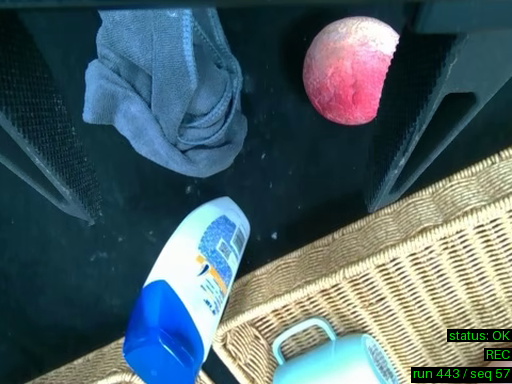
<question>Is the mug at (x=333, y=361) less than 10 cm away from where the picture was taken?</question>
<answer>Nope.</answer>
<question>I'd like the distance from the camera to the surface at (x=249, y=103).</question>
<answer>28.0 cm.</answer>
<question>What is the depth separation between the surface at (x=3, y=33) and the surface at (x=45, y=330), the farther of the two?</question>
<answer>36.0 cm.</answer>
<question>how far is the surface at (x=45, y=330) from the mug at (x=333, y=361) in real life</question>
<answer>36.2 cm.</answer>
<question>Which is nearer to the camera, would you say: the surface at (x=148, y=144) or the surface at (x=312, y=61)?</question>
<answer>The surface at (x=312, y=61).</answer>
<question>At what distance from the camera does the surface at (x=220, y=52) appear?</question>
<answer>25.2 cm.</answer>
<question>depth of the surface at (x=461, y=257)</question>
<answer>29.4 cm.</answer>
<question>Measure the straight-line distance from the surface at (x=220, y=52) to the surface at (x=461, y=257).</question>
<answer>26.1 cm.</answer>
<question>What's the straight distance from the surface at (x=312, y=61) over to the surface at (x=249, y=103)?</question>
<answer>7.9 cm.</answer>
